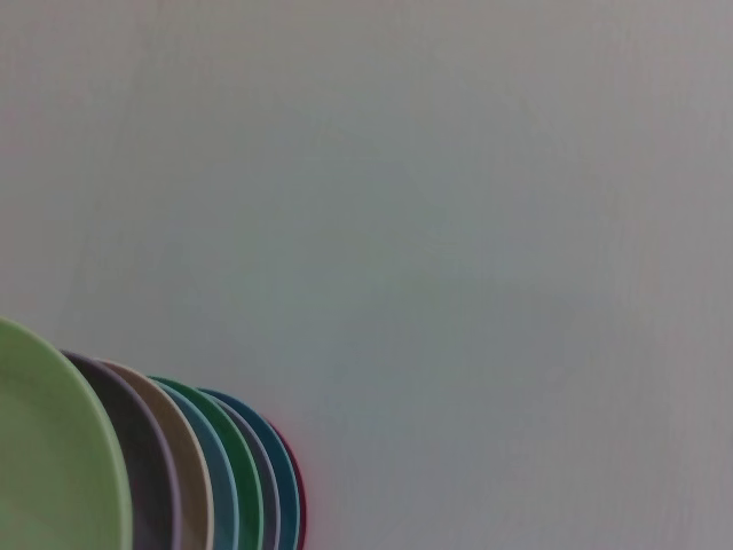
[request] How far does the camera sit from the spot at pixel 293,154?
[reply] about 0.624m
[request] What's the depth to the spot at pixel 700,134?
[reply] about 0.538m
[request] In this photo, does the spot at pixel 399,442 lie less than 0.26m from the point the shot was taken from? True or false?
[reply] false
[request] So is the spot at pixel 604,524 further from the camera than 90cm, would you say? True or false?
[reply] false
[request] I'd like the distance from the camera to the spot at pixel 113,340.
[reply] about 0.621m
